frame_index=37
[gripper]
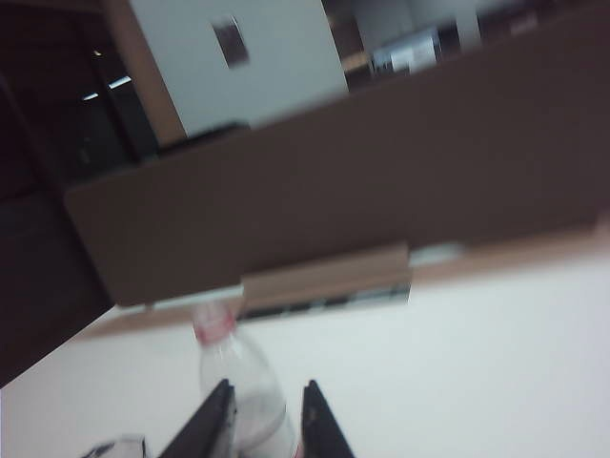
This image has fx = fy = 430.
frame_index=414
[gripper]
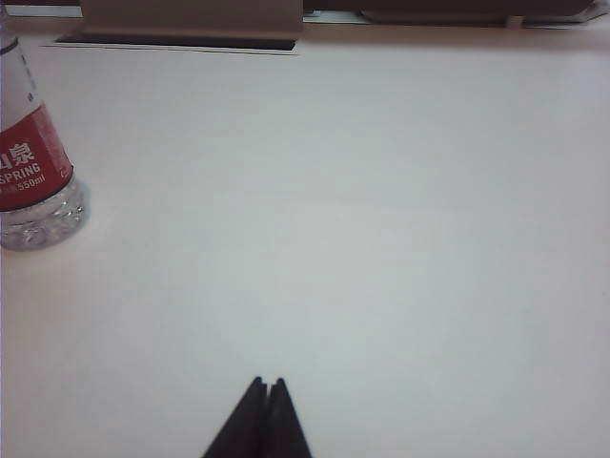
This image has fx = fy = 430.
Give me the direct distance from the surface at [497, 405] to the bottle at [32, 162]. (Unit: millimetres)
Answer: 297
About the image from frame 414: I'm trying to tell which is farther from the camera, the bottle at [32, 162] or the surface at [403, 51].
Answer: surface at [403, 51]
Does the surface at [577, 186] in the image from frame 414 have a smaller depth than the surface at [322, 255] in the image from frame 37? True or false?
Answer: True
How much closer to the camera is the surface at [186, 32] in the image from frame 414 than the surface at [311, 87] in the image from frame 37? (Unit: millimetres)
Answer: 2073
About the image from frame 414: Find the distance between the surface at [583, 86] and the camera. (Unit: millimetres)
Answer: 500
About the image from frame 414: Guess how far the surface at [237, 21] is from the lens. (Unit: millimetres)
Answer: 689
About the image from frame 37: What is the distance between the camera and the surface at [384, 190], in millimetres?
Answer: 810
